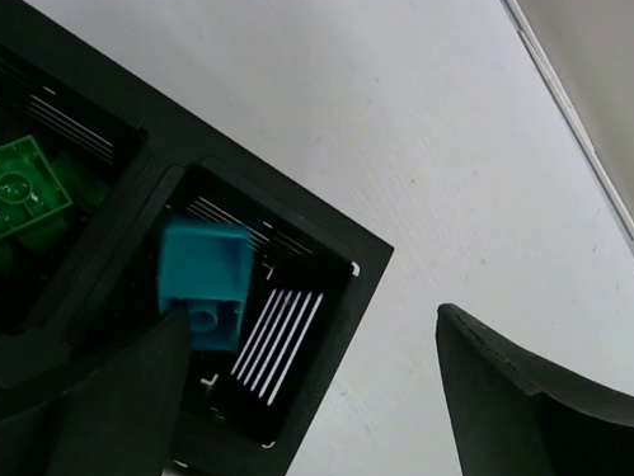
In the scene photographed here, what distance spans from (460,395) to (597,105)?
1.363ft

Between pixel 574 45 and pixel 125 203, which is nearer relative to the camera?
pixel 125 203

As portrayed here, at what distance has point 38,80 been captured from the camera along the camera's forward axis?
17.2 centimetres

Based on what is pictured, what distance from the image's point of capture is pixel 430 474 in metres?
0.357

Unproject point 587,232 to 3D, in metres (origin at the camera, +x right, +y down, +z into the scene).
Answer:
(0.240, -0.005, 0.437)

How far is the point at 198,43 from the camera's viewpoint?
0.312 metres

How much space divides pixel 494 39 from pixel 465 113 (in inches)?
2.89

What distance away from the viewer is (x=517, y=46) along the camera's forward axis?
16.44 inches

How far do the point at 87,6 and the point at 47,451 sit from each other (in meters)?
0.283

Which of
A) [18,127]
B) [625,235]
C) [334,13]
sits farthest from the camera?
[625,235]

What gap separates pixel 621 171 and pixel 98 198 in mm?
447

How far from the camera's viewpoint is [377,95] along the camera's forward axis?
36.0cm

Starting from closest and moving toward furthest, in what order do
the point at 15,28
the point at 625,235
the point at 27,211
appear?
the point at 15,28 → the point at 27,211 → the point at 625,235

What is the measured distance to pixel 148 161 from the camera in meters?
0.170

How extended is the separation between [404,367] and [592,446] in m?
0.304

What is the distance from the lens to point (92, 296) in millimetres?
161

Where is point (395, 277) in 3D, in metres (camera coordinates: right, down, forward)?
(0.056, 0.028, 0.356)

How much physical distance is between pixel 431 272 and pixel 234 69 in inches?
7.70

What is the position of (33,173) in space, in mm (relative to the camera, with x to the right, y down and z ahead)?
(-114, -26, 205)

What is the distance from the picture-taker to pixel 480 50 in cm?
40.2

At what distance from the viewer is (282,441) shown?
182 millimetres

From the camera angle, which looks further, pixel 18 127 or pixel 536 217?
pixel 536 217

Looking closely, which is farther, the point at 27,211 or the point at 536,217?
the point at 536,217
